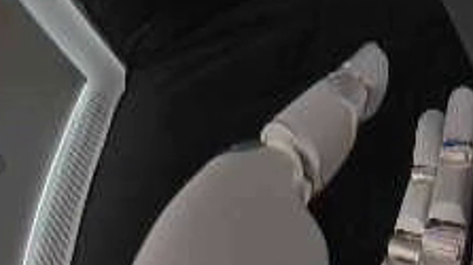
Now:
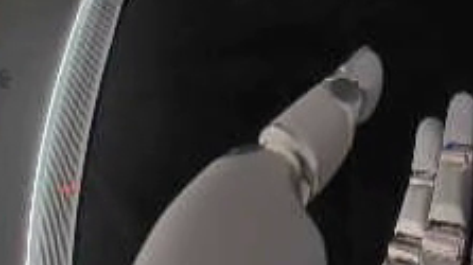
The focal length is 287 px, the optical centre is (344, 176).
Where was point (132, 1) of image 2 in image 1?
[125, 108]
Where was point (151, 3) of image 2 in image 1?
[143, 113]
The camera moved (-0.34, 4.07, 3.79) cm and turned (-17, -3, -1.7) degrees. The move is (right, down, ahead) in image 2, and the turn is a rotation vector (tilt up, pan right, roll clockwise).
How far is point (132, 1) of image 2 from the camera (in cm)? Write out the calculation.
Same point in image 1: (125, 108)
Lens distortion: too large to triangulate
Depth by eye ≈ 137.6 cm
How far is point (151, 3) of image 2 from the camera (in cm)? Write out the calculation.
Same point in image 1: (143, 113)
Lens distortion: too large to triangulate
Depth by eye ≈ 128.5 cm
